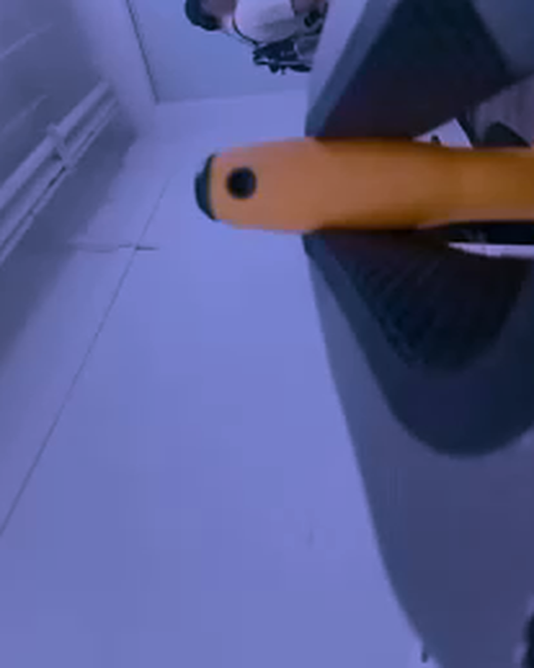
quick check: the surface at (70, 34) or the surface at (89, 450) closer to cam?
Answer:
It looks like the surface at (89, 450) is nearer.
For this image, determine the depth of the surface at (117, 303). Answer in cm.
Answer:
About 197 cm.
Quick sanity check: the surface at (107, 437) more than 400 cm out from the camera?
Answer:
Nope
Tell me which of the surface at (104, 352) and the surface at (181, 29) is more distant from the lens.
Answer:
My answer is the surface at (181, 29).
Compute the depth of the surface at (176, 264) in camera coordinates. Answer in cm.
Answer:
208 cm from the camera.
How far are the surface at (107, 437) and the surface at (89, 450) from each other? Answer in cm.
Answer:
Looks like 9 cm.
